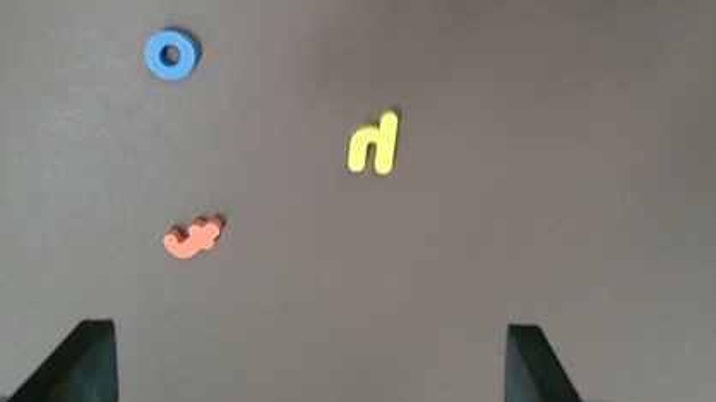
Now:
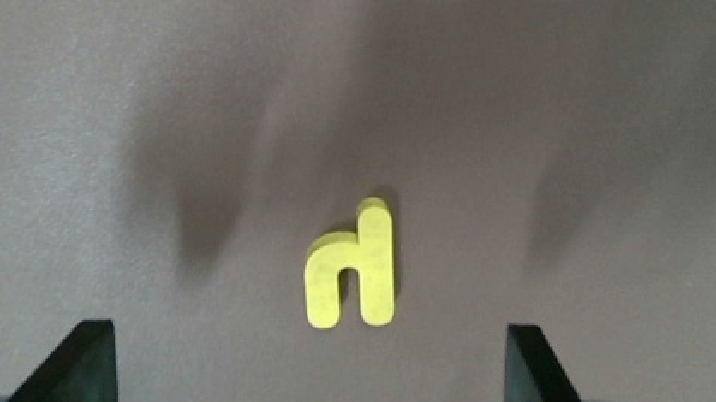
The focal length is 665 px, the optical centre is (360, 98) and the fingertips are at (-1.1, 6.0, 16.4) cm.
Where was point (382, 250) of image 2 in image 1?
[391, 136]
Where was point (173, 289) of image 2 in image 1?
[281, 140]
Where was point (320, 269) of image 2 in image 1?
[358, 141]
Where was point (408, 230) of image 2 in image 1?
[404, 129]
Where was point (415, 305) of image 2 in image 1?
[403, 167]
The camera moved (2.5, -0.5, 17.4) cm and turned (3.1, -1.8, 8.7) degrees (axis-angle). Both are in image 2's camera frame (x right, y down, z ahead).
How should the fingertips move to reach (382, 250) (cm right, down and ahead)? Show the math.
Same point in image 1: (391, 136)
Lens distortion: small
Without the rotation = (391, 136) rotated by (-3.1, 1.8, -8.7) degrees = (420, 165)
Disparity in y = 165 - 250 = -85 px
Pixels from centre = 165 - 98 = 67 px
Depth = (focal length * move down - pixels from centre * move ahead) / disparity = (665 * (-0.5) - 67 * 17.4) / (-85) = (-332.5 - 1165.8) / (-85) = -1498.3 / (-85) = 17.6 cm
Right of the camera = (x - centre x) * depth / focal length = (382 - 360) * 17.6 / 665 = 0.6 cm
Down from the camera = (y - centre y) * depth / focal length = (250 - 98) * 17.6 / 665 = 4.0 cm
Offset = (right, down, depth) - fingertips = (0.6, 4.0, 17.6) - (-1.1, 6.0, 16.4) = (1.7, -2.0, 1.2) cm
Is that point where the fingertips would close? maybe
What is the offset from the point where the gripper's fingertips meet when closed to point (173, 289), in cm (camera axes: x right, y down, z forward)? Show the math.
Same point in image 1: (281, 140)
Lens distortion: small
Without the rotation = (281, 140) rotated by (-3.1, 1.8, -8.7) degrees = (312, 186)
Disparity in x = 312 - 173 = 139 px
Pixels from centre = 312 - 360 = -48 px
Depth = (focal length * move right - pixels from centre * move ahead) / disparity = (665 * 2.5 - (-48) * 17.4) / 139 = (1662.5 - (-835.2)) / 139 = 2497.7 / 139 = 18.0 cm
Right of the camera = (x - centre x) * depth / focal length = (173 - 360) * 18.0 / 665 = -5.1 cm
Down from the camera = (y - centre y) * depth / focal length = (289 - 98) * 18.0 / 665 = 5.2 cm
Offset = (right, down, depth) - fingertips = (-5.1, 5.2, 18.0) - (-1.1, 6.0, 16.4) = (-4.0, -0.8, 1.6) cm
Is that point where the fingertips would close? no
